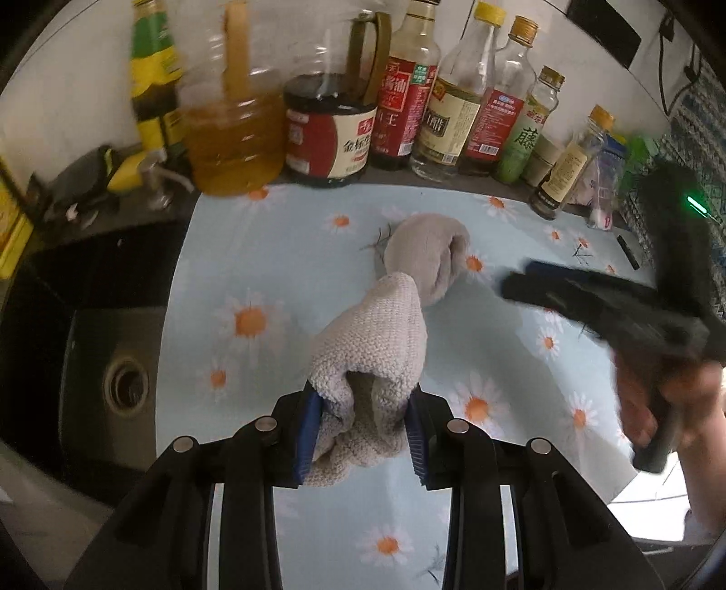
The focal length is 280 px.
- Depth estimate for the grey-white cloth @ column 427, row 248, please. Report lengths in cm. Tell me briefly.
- From the viewpoint of this photo, the grey-white cloth @ column 427, row 248 is 21.2 centimeters away.
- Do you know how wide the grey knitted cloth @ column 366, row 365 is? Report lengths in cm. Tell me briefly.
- In reality, the grey knitted cloth @ column 366, row 365 is 3.9 centimeters wide.
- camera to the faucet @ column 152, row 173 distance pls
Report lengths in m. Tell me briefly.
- Relative to the camera, the faucet @ column 152, row 173 sits at a depth of 0.218 meters.
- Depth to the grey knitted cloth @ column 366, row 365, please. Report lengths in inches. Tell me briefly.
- The camera is separated from the grey knitted cloth @ column 366, row 365 by 3.6 inches.
